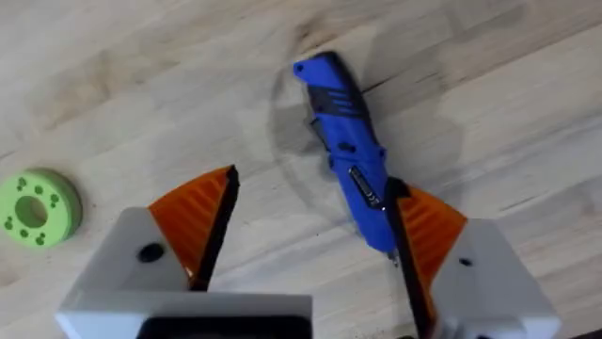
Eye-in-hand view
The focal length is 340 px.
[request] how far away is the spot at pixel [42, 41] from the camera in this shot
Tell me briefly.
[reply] I'd say 14 inches.
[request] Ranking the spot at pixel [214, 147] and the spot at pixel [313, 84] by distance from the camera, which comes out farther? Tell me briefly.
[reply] My answer is the spot at pixel [214, 147].
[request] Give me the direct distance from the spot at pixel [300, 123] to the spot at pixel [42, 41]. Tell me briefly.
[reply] Somewhere around 11 inches.
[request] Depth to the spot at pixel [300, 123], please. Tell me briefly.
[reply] Roughly 14 inches from the viewpoint.
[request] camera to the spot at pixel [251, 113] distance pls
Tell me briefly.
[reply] It's about 14 inches away.
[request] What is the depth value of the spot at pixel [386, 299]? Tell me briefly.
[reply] 15 inches.
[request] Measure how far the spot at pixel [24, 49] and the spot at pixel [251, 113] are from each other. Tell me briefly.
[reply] approx 10 inches
